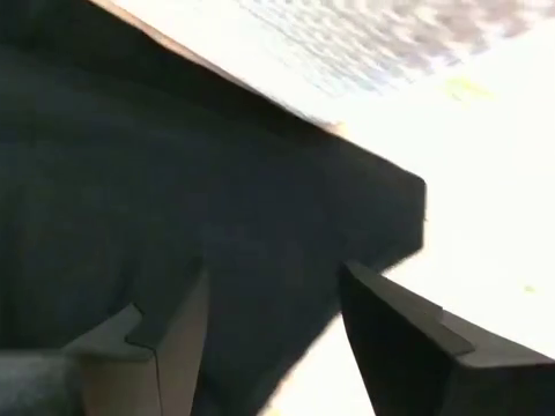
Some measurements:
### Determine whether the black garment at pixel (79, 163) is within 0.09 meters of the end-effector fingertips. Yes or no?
no

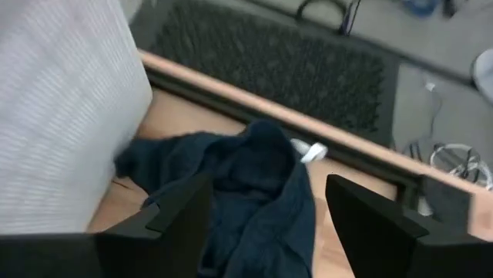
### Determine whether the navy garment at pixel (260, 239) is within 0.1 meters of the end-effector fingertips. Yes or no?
no

